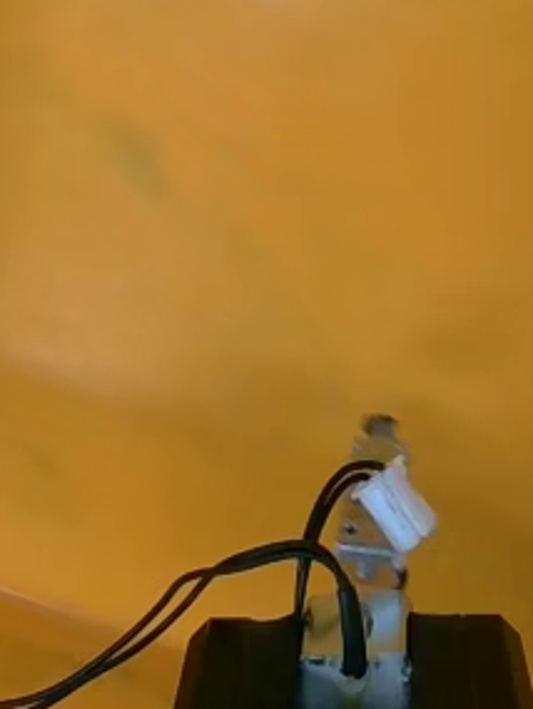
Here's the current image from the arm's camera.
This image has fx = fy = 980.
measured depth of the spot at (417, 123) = 16.3 cm
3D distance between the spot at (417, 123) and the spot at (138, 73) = 4.9 cm
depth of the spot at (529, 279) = 17.2 cm
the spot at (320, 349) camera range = 18.4 cm
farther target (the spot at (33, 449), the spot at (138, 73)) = the spot at (33, 449)
